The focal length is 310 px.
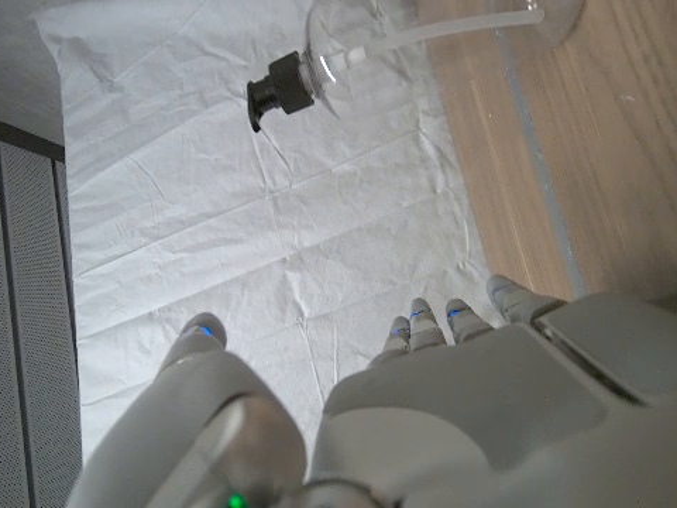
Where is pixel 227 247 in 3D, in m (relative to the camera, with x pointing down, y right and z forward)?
(-0.010, -0.214, 0.609)

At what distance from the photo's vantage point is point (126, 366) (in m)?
0.62

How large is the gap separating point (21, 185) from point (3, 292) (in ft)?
1.42

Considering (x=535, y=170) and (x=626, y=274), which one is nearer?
(x=626, y=274)

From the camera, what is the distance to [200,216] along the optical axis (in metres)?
0.63

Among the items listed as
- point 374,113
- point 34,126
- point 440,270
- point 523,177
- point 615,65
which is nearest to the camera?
point 615,65

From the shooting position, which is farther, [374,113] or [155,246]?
[155,246]

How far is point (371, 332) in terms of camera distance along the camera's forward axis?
0.52m

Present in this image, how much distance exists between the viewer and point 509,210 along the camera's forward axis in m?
0.34

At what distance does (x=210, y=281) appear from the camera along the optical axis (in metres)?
0.61

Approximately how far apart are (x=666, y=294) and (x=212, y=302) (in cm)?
60.7

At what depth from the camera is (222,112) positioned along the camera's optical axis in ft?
2.11

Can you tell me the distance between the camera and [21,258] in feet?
4.11

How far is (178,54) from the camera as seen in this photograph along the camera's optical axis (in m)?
0.71

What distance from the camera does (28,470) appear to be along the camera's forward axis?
1064mm

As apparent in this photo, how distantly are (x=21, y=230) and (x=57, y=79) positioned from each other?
1.847ft

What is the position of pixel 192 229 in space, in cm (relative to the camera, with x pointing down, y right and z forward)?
(-4.4, -29.2, 63.3)

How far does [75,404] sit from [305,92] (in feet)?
5.36

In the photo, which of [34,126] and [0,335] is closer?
[0,335]

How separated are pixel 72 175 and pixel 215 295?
0.47 metres

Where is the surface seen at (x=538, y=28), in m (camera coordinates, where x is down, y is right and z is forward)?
(-0.134, 0.130, 0.208)

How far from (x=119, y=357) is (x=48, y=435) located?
925mm

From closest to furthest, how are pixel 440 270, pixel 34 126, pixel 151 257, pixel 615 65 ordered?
pixel 615 65
pixel 440 270
pixel 151 257
pixel 34 126
